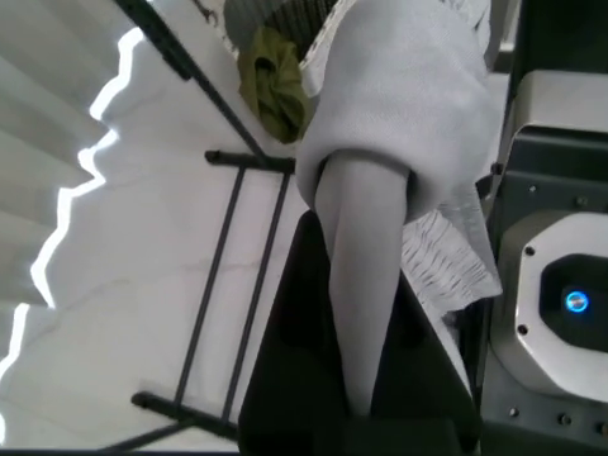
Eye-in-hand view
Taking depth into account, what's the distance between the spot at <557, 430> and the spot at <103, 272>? ~1.21 metres
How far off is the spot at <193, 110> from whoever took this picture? ~1.32 metres
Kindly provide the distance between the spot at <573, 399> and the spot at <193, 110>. ~1.26 metres
